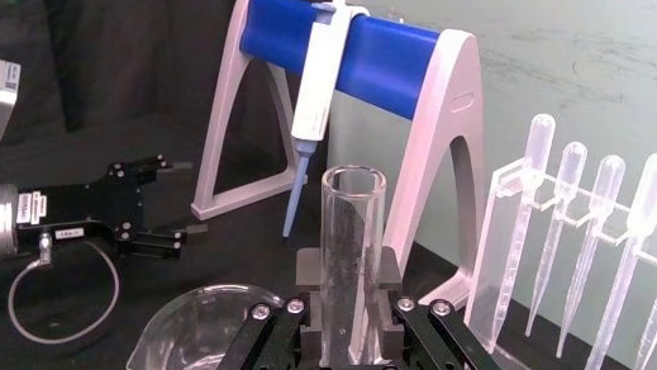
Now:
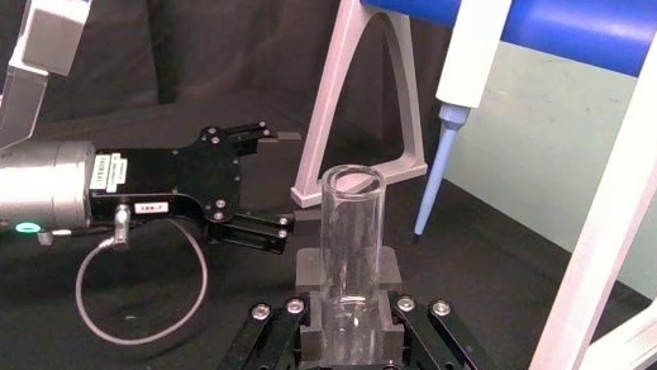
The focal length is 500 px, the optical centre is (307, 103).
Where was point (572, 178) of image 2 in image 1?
hidden
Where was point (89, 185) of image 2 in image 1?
[15, 220]
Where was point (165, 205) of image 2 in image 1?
[81, 231]
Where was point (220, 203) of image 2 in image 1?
[126, 225]
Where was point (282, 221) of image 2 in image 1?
[177, 235]
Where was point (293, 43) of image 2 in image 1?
[192, 69]
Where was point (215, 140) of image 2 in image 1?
[121, 173]
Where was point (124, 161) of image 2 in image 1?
[44, 197]
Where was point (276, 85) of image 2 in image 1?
[178, 107]
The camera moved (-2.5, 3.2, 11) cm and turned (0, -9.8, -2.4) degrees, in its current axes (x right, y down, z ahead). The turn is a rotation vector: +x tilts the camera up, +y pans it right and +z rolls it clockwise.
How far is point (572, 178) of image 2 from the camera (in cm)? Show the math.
Same point in image 1: hidden, so can't triangulate
Estimated depth ≈ 76.9 cm
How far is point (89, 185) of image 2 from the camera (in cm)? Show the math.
Same point in image 1: (15, 220)
Lens distortion: small
Without the rotation = (15, 220) rotated by (0, 9.8, 2.4) degrees = (116, 201)
Disparity in x = 116 - 89 = 27 px
Pixels from centre = 116 - 307 = -191 px
Depth = (focal length × move right - pixels from centre × move ahead) / disparity = (500 × (-2.5) - (-191) × 11) / 27 = (-1250 - (-2101)) / 27 = 851 / 27 = 31.5 cm
